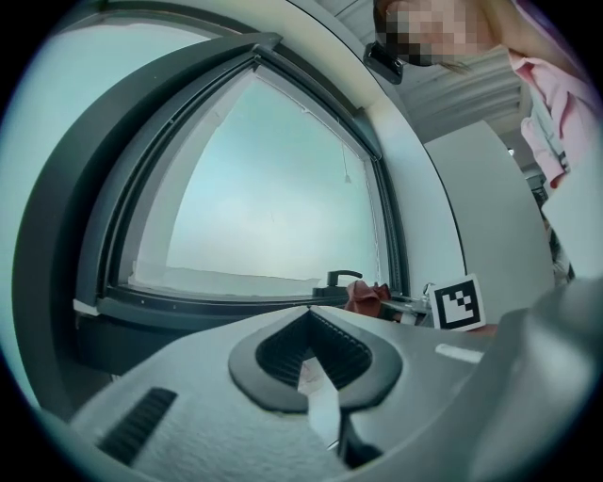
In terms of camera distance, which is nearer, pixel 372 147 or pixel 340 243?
pixel 340 243

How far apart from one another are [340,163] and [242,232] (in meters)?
0.529

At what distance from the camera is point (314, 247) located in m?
0.366

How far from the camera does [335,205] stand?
474 mm

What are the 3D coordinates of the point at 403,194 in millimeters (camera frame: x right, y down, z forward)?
(531, -234, 657)

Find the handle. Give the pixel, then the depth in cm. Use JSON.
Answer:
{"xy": [334, 279], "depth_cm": 34.1}

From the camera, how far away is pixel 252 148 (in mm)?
303

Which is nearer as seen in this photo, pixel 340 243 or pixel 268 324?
pixel 268 324

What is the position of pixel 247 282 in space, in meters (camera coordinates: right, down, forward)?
(-0.102, 0.081, 0.240)

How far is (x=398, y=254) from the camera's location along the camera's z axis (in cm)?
57.2

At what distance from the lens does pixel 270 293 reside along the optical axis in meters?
0.264

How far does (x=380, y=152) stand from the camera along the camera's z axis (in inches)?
29.06

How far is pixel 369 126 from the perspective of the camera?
85.2 cm

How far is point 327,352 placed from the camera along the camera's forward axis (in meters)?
0.081

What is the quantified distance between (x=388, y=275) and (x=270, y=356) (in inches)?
25.39

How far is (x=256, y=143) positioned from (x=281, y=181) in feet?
0.388

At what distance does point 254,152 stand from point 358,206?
1.512 ft

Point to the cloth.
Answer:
[366, 297]

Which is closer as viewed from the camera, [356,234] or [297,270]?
[297,270]
